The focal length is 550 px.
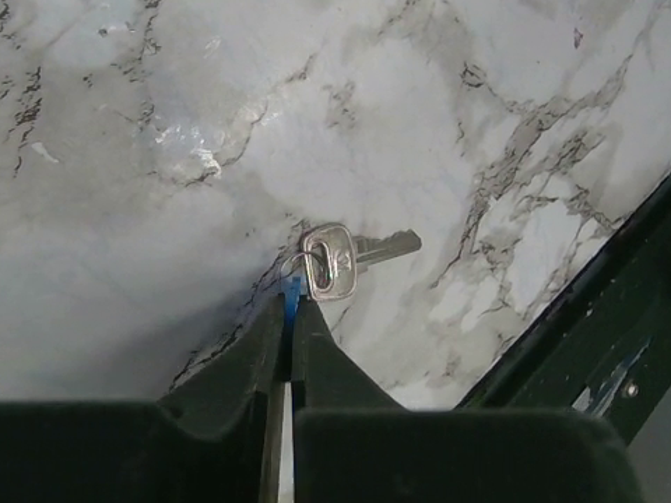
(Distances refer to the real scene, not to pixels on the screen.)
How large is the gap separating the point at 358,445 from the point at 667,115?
33.2 cm

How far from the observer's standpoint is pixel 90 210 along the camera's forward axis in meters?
0.132

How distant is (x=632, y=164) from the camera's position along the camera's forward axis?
0.288 metres

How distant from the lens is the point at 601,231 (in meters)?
0.284

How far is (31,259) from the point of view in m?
0.127

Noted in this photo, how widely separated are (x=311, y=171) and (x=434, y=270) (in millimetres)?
71

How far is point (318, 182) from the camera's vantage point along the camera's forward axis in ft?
0.563

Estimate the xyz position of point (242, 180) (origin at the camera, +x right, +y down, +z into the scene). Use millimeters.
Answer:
(-27, -20, 156)

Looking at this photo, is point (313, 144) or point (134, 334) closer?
point (134, 334)

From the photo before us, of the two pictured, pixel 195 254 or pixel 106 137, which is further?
pixel 195 254

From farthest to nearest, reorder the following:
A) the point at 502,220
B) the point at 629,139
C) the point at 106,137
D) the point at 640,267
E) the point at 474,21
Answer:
1. the point at 640,267
2. the point at 629,139
3. the point at 502,220
4. the point at 474,21
5. the point at 106,137

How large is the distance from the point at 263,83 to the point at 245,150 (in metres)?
0.020

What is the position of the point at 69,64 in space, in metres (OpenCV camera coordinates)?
(-0.061, -0.043, 0.123)

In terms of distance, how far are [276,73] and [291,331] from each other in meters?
0.075

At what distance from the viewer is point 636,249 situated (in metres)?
0.317

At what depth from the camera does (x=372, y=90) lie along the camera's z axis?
17.7cm

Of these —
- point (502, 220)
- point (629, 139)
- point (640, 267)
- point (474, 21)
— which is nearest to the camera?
point (474, 21)

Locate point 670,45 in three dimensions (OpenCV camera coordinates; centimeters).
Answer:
(17.3, -10.7, 28.6)

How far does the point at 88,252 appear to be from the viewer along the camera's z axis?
0.441ft

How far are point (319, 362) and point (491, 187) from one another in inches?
5.80

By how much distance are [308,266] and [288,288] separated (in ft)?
0.036

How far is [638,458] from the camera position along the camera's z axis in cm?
37.2
